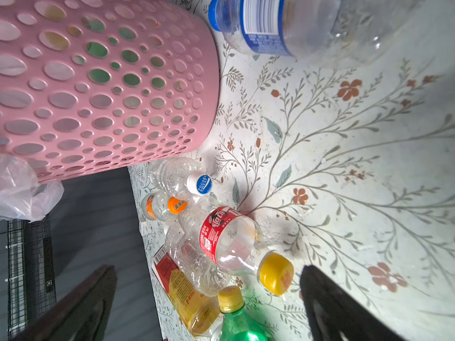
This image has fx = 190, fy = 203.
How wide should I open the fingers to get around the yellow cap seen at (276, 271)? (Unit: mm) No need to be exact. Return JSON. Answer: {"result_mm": 28}
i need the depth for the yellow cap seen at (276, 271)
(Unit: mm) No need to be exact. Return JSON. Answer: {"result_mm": 164}
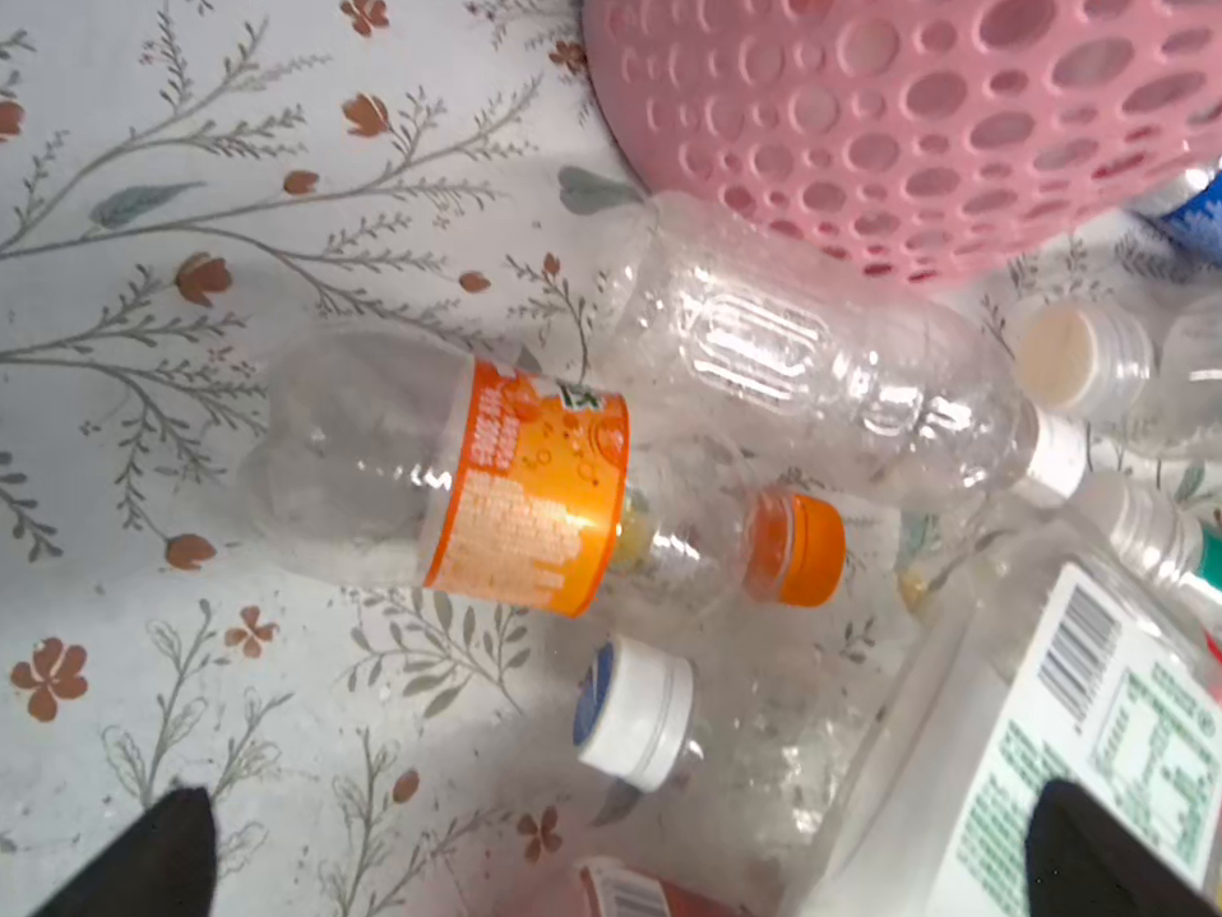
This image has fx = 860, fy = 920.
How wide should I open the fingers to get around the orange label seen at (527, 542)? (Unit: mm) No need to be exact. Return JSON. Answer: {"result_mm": 40}
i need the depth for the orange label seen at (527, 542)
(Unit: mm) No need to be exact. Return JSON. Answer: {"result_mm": 204}
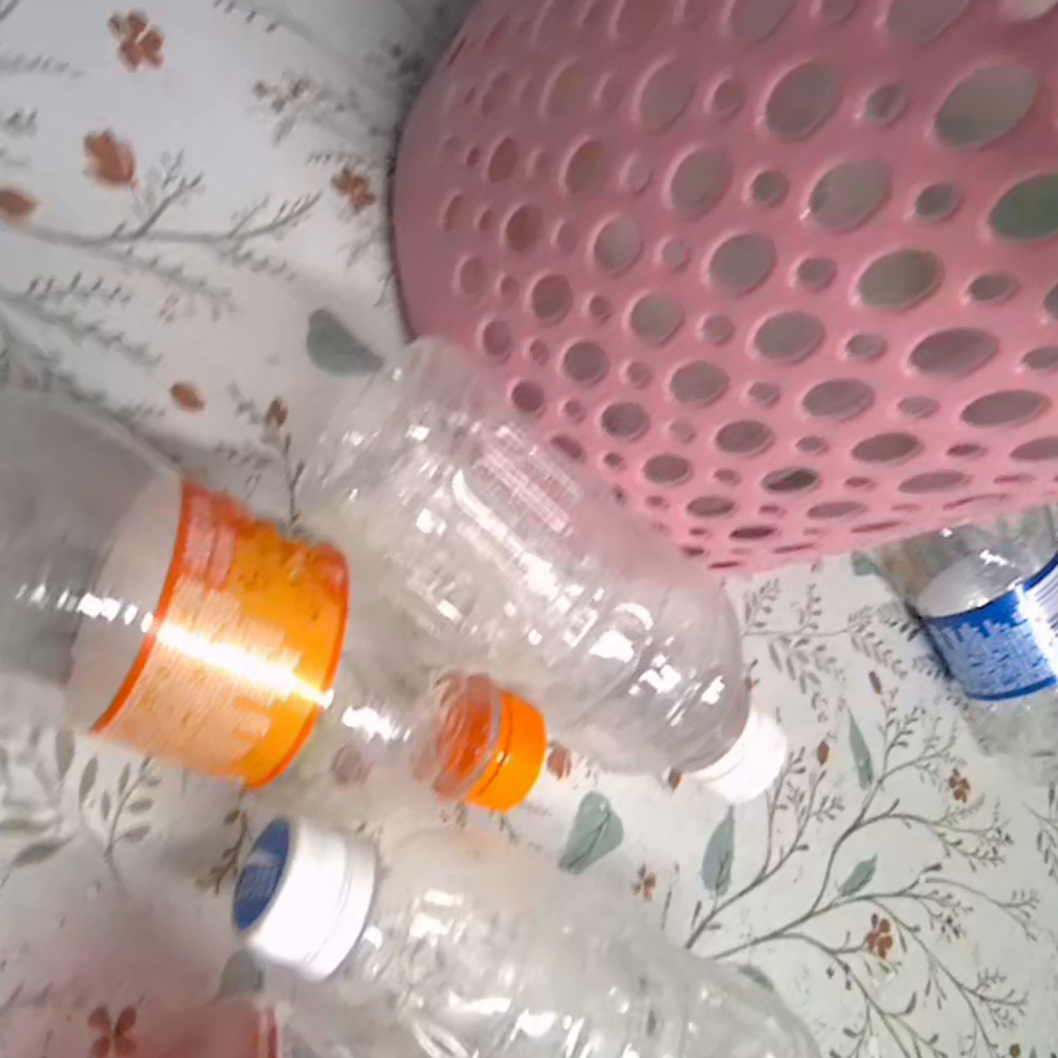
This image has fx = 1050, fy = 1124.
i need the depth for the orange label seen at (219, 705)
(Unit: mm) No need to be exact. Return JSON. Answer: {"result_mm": 213}
